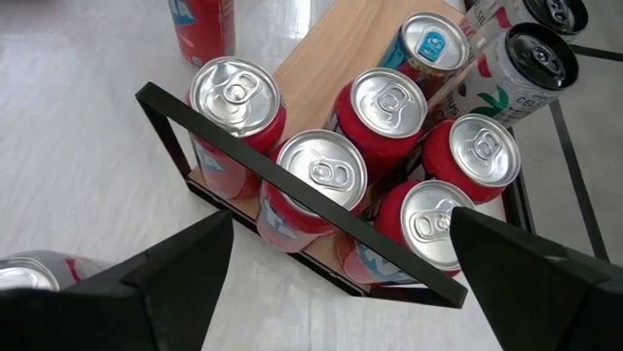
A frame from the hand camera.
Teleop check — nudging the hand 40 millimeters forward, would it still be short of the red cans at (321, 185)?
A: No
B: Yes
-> B
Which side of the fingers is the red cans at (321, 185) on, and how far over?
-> left by 4 millimeters
